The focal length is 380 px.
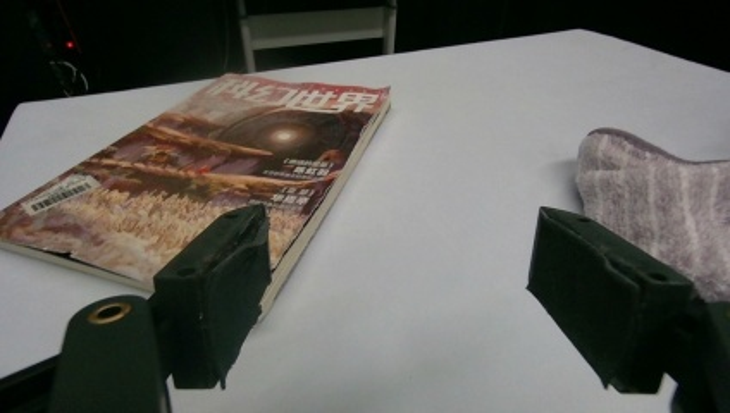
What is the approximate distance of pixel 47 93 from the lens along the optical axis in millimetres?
1112

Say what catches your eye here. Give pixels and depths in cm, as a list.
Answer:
- magazine [197,164]: 27.0 cm
- towel [663,202]: 20.8 cm

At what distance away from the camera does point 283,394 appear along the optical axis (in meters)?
0.16

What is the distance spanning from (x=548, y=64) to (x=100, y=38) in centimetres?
164.0

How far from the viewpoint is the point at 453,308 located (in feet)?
0.63

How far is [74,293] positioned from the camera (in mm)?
192

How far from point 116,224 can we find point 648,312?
9.80 inches

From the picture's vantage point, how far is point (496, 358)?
0.566 feet

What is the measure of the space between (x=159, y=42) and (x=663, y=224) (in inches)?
68.07

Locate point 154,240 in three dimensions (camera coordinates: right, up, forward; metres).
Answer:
(-0.119, -0.019, 0.210)

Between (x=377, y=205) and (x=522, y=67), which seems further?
(x=522, y=67)

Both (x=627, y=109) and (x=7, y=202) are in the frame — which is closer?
(x=7, y=202)

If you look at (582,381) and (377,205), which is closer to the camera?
(582,381)

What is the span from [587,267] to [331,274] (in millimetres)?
147

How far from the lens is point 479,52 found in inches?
20.11

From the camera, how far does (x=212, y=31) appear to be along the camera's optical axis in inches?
58.04

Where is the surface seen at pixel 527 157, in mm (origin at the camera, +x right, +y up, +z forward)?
(134, 41, 308)

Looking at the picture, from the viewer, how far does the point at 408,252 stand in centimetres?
22.2
